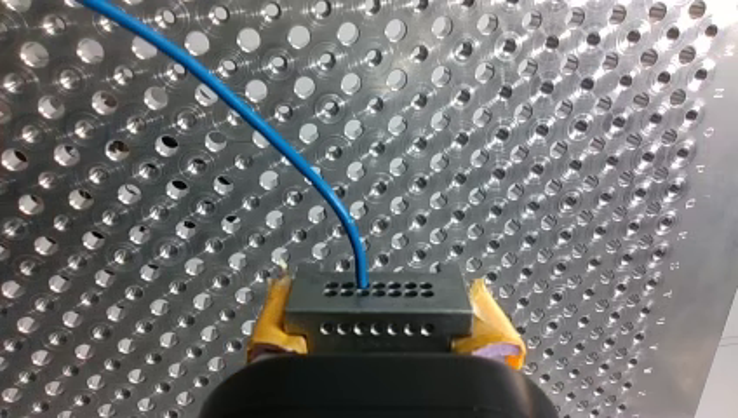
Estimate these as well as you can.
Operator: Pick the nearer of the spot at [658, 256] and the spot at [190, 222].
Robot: The spot at [190, 222].
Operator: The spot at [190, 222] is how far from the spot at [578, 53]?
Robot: ~19.2 cm.
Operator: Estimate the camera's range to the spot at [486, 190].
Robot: ~26.0 cm.
